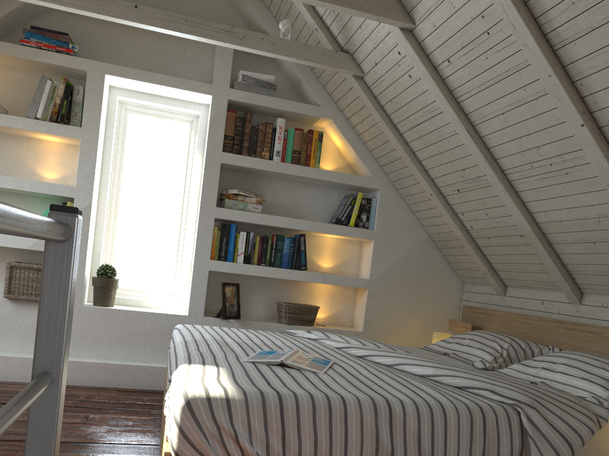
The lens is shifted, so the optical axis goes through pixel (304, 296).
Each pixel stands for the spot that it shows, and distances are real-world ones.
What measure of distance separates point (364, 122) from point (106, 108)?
1.55 m

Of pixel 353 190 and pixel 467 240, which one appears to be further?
pixel 353 190

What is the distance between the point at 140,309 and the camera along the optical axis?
3203 millimetres

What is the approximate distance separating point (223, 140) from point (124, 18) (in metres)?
0.87

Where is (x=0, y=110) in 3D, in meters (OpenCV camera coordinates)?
(-1.66, -1.02, 2.86)

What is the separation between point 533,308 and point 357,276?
1.18 meters

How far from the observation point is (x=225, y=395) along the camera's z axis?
138 cm

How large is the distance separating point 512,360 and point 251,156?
1.91m

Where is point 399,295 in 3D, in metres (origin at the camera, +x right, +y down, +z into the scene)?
(0.64, 0.00, 3.50)

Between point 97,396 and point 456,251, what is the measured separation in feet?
7.55

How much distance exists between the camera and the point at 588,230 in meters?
2.21

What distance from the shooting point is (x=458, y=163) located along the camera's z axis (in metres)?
2.65

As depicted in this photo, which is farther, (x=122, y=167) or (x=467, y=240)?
(x=122, y=167)

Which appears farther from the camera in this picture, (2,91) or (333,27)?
(2,91)

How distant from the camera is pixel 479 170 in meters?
2.55

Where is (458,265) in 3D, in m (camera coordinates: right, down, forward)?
(1.02, -0.20, 3.47)

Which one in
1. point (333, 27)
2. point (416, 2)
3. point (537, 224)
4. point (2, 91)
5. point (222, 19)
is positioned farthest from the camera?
point (222, 19)

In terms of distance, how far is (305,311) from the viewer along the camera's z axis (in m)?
3.34

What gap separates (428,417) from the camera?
4.97ft

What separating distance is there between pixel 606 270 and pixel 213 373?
179cm

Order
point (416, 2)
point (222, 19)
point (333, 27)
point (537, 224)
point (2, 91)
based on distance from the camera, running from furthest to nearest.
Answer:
1. point (222, 19)
2. point (2, 91)
3. point (333, 27)
4. point (537, 224)
5. point (416, 2)

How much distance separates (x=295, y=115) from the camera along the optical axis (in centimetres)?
330

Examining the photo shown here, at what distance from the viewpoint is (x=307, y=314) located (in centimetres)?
335
